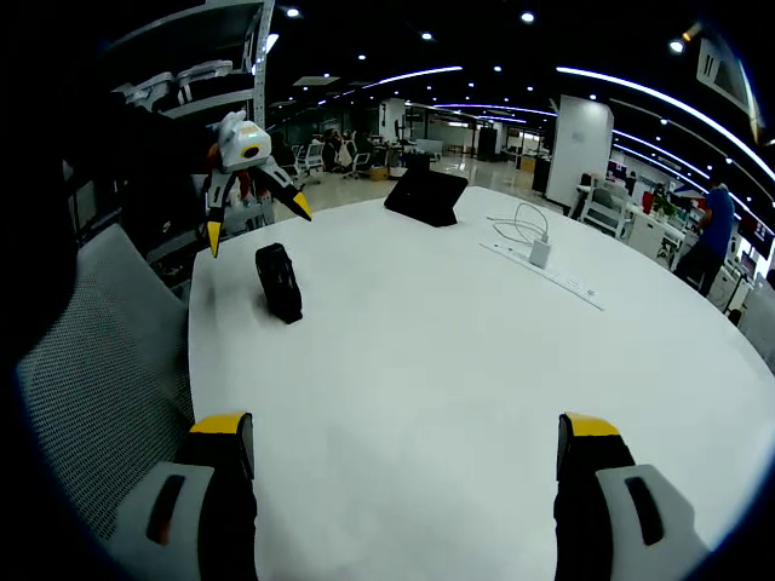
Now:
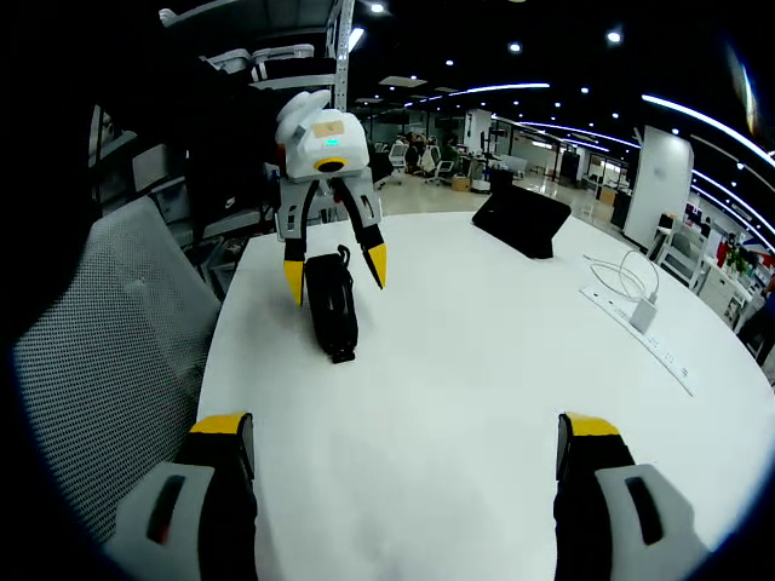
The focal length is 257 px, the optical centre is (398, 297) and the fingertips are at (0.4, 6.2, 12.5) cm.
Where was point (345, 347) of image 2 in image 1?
[294, 312]
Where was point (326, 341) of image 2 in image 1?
[279, 310]
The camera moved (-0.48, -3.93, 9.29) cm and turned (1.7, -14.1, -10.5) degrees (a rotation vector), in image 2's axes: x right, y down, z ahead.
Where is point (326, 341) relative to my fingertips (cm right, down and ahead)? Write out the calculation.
Match in image 1: (279, 310)
Lens distortion: too large to triangulate
Depth ≈ 25.1 cm
Right of the camera ≈ -7.3 cm
Down from the camera ≈ 4.5 cm
From the fingertips = (right, down, depth) - fingertips = (-7.3, 4.5, 25.1) - (0.4, 6.2, 12.5) = (-7.7, -1.7, 12.6) cm
Would the fingertips close on that exact spot? no
